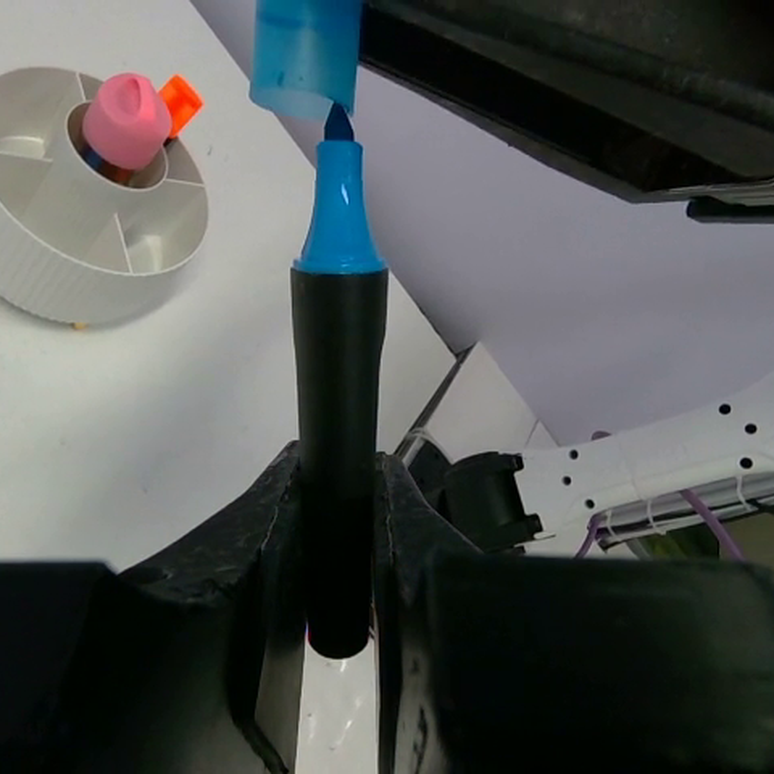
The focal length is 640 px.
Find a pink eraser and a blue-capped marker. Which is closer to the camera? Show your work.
Pink eraser: pixel (128, 121), depth ≈ 34.3 cm
Blue-capped marker: pixel (339, 274), depth ≈ 10.1 cm
Compare the depths: 10.1 < 34.3
Closer to the camera: blue-capped marker
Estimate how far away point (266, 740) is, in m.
0.079
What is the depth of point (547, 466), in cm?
46.1
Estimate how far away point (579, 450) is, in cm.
45.1
